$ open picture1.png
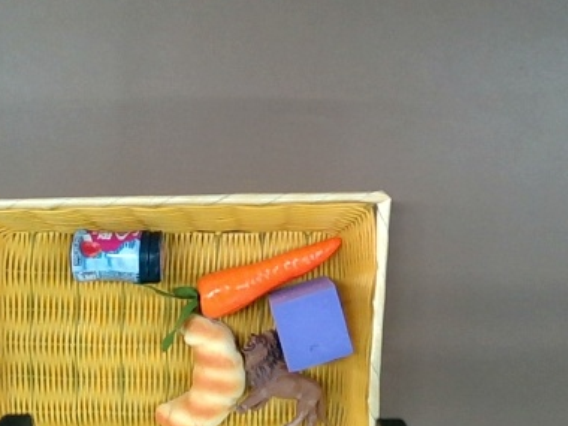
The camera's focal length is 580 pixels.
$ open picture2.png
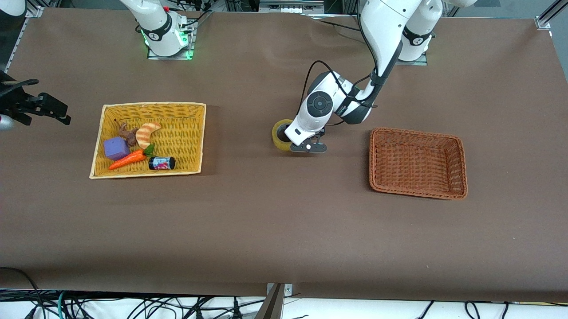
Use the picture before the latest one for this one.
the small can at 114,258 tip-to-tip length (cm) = 7.9
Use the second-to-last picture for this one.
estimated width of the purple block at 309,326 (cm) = 6.0
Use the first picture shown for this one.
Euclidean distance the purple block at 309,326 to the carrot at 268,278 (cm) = 5.8
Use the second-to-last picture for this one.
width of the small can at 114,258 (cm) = 4.2
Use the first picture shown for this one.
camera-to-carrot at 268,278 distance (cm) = 52.8
